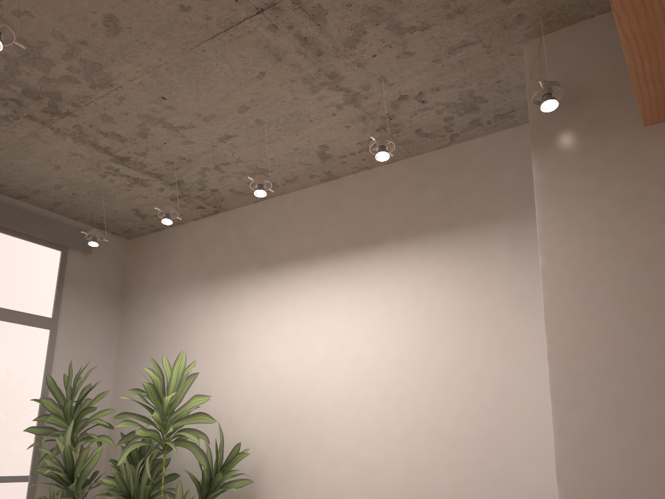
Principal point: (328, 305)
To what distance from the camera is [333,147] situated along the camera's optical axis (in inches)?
148

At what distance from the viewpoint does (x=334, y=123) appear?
3484 millimetres

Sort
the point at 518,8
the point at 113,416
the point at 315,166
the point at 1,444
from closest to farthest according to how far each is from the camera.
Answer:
the point at 518,8
the point at 315,166
the point at 1,444
the point at 113,416

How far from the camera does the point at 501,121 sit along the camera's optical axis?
3428 millimetres

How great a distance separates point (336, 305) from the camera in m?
3.96

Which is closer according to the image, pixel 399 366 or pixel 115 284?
pixel 399 366

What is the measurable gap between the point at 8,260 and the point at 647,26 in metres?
4.50

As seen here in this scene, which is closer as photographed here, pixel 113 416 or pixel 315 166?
pixel 315 166

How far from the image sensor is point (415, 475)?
11.0 ft

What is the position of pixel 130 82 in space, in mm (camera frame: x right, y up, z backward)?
(-1080, 1217, -3138)

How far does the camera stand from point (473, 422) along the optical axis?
3240 mm

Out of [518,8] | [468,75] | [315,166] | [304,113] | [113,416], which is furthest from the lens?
[113,416]

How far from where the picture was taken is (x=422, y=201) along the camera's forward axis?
3.75 meters

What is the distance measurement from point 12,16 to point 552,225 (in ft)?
8.69

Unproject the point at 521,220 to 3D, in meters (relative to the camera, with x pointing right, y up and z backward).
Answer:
(1.13, 0.49, -3.34)

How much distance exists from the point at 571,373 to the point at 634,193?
0.78 metres

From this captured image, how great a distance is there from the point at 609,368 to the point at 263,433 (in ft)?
8.20

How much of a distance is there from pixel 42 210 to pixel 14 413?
168 cm

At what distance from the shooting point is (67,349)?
16.0ft

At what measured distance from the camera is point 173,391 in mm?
3692

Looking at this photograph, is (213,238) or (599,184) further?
(213,238)

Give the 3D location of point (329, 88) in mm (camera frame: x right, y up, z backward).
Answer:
(8, 1192, -3149)

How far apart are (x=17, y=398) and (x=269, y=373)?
2.02 meters
